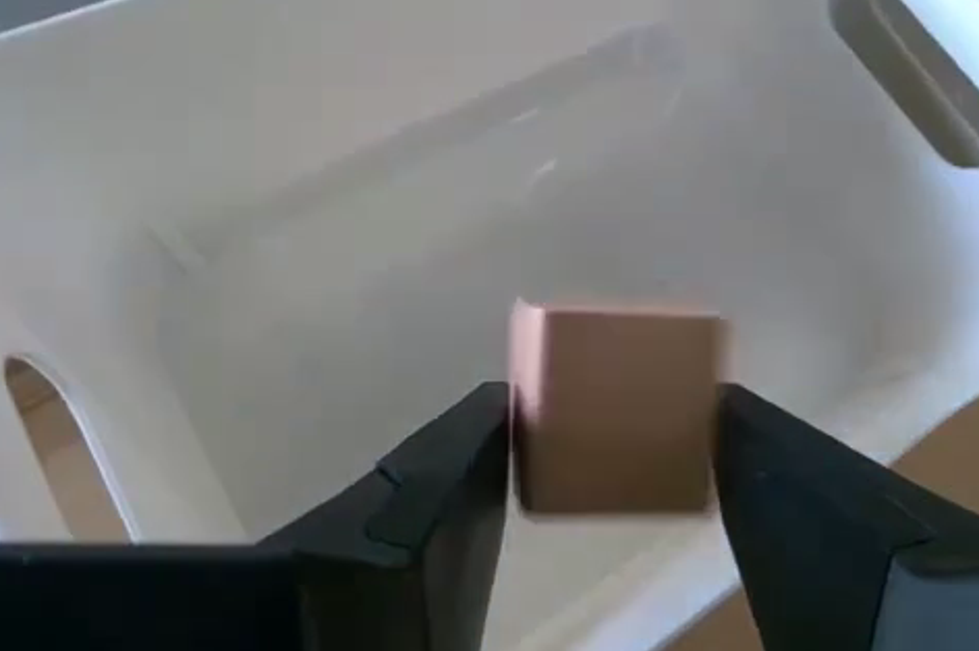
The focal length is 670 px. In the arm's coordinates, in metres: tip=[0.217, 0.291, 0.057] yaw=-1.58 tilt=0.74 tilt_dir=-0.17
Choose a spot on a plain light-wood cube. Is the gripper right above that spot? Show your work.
Plain light-wood cube: at (614, 430)
Going straight down, the gripper lands at: (620, 417)
Offset right in the image ≈ -0.005 m
Offset up in the image ≈ -0.005 m
Image right, in the arm's axes = (cos(yaw), sin(yaw)) = (cos(-1.58), sin(-1.58)) = (-0.009, -1.000)
Image up, in the arm's axes = (-sin(yaw), cos(yaw)) = (1.000, -0.009)
Move = offset right × image right + offset up × image up = -0.005 × (-0.009, -1.000) + (-0.005) × (1.000, -0.009) = (-0.005, 0.005) m
New position = tip + move = (0.217, 0.291) + (-0.005, 0.005) = (0.212, 0.296) m
Length of the move = √((-0.005)² + 0.005²) = 0.007 m
Lined up (within 0.02 m)? 0.007 < 0.02, so yes
